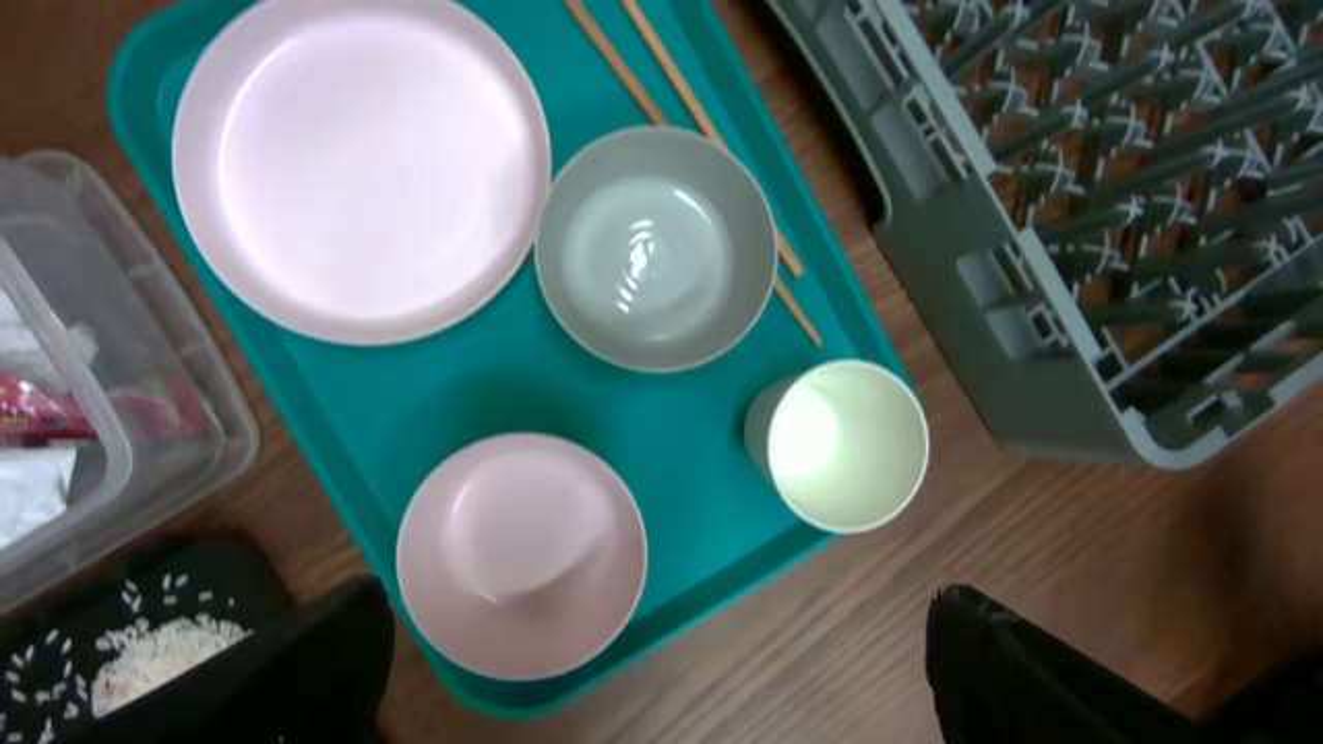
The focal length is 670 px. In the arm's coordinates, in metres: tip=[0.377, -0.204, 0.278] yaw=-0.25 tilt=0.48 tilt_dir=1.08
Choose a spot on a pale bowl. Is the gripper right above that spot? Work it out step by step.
Pale bowl: pixel (656, 246)
Going straight down, the gripper lands at: (600, 436)
Offset right in the picture: about 0.029 m
Offset up in the picture: about 0.105 m
Picture right, in the arm's axes = (cos(yaw), sin(yaw)) = (cos(-0.25), sin(-0.25)) = (0.969, -0.247)
Picture up, in the arm's axes = (-sin(yaw), cos(yaw)) = (0.247, 0.969)
Move = offset right * picture right + offset up * picture up = 0.029 * (0.969, -0.247) + 0.105 * (0.247, 0.969) = (0.054, 0.095) m
Target = tip + move = (0.377, -0.204) + (0.054, 0.095) = (0.431, -0.109) m
Distance to move = sqrt(0.054^2 + 0.095^2) = 0.109 m
Lined up (within 0.02 m)? 0.109 >= 0.02, so no
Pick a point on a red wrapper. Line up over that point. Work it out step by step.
Red wrapper: pixel (42, 404)
Going straight down, the gripper lands at: (600, 436)
Offset right in the picture: about -0.255 m
Offset up in the picture: about 0.019 m
Picture right, in the arm's axes = (cos(yaw), sin(yaw)) = (cos(-0.25), sin(-0.25)) = (0.969, -0.247)
Picture up, in the arm's axes = (-sin(yaw), cos(yaw)) = (0.247, 0.969)
Move = offset right * picture right + offset up * picture up = -0.255 * (0.969, -0.247) + 0.019 * (0.247, 0.969) = (-0.242, 0.081) m
Target = tip + move = (0.377, -0.204) + (-0.242, 0.081) = (0.135, -0.123) m
Distance to move = sqrt((-0.242)^2 + 0.081^2) = 0.255 m
Lined up already (within 0.02 m)? 0.255 >= 0.02, so no
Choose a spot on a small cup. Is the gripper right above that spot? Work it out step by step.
Small cup: pixel (840, 447)
Going straight down, the gripper lands at: (600, 436)
Offset right in the picture: about 0.123 m
Offset up in the picture: about -0.002 m
Picture right, in the arm's axes = (cos(yaw), sin(yaw)) = (cos(-0.25), sin(-0.25)) = (0.969, -0.247)
Picture up, in the arm's axes = (-sin(yaw), cos(yaw)) = (0.247, 0.969)
Move = offset right * picture right + offset up * picture up = 0.123 * (0.969, -0.247) + (-0.002) * (0.247, 0.969) = (0.119, -0.032) m
Target = tip + move = (0.377, -0.204) + (0.119, -0.032) = (0.496, -0.236) m
Distance to move = sqrt(0.119^2 + (-0.032)^2) = 0.123 m
Lined up (within 0.02 m)? 0.123 >= 0.02, so no
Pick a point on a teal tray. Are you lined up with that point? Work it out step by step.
Teal tray: pixel (143, 125)
Going straight down, the gripper lands at: (600, 436)
Offset right in the picture: about -0.237 m
Offset up in the picture: about 0.161 m
Picture right, in the arm's axes = (cos(yaw), sin(yaw)) = (cos(-0.25), sin(-0.25)) = (0.969, -0.247)
Picture up, in the arm's axes = (-sin(yaw), cos(yaw)) = (0.247, 0.969)
Move = offset right * picture right + offset up * picture up = -0.237 * (0.969, -0.247) + 0.161 * (0.247, 0.969) = (-0.190, 0.215) m
Target = tip + move = (0.377, -0.204) + (-0.190, 0.215) = (0.187, 0.011) m
Distance to move = sqrt((-0.190)^2 + 0.215^2) = 0.287 m
Lined up (within 0.02 m)? 0.287 >= 0.02, so no
